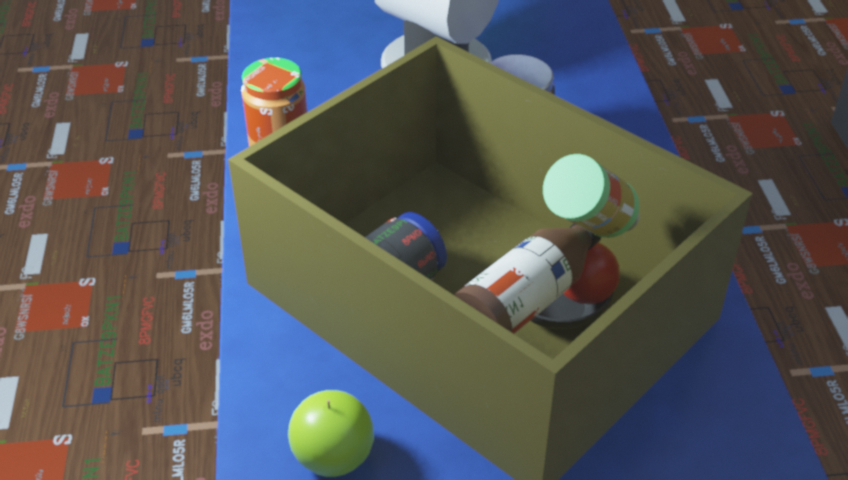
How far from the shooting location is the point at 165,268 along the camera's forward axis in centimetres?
214.7

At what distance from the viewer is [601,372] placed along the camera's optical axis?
37.44 inches

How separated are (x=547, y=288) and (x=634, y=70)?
1.877 ft

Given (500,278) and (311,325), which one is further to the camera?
(311,325)

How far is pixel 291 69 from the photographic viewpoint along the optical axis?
4.049 ft

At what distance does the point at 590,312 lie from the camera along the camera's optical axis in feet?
3.729

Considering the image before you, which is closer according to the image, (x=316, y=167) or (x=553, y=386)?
(x=553, y=386)

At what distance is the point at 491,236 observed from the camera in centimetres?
123.6

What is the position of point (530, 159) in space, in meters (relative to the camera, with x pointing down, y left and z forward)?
(-0.088, -0.117, 1.211)

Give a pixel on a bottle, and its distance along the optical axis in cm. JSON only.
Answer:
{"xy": [530, 276], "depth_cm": 100.2}

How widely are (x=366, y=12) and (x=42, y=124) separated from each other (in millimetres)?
1190

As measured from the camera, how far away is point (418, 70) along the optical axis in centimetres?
122.0

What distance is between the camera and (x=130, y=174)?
7.743 ft

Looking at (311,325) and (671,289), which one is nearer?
(671,289)

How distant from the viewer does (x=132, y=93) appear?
2.580 metres

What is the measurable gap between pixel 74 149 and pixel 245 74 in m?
1.325

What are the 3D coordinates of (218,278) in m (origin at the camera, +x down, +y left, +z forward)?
(0.074, 0.396, 2.127)

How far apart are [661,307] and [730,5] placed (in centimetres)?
207.8
